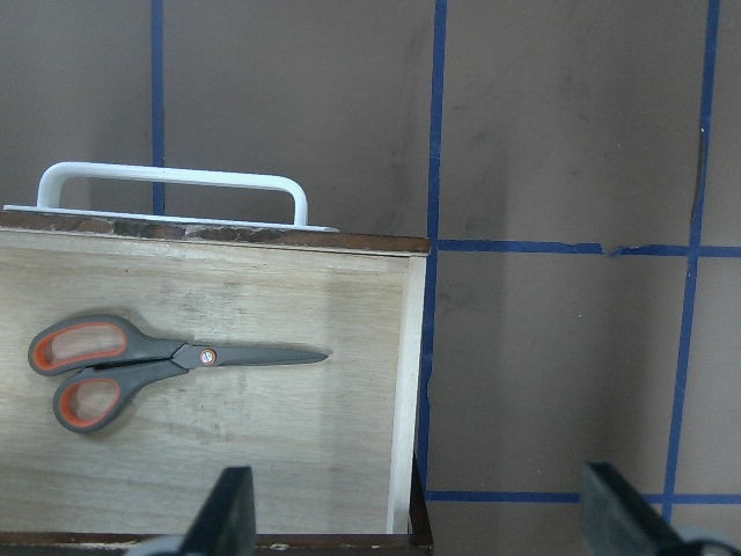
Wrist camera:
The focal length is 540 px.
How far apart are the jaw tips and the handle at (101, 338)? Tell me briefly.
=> Roughly 28.4 centimeters.
